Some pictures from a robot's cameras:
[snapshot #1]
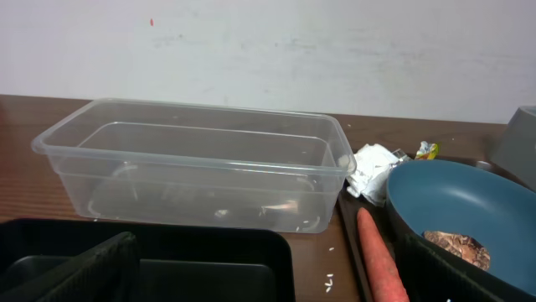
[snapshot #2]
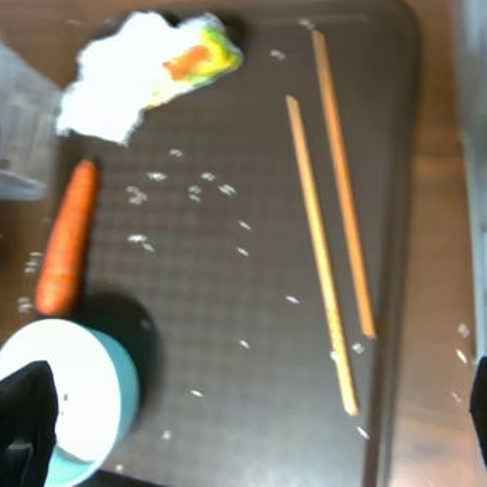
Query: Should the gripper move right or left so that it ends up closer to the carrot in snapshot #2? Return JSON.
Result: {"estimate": "left"}
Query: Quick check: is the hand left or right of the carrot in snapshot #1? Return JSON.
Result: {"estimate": "left"}
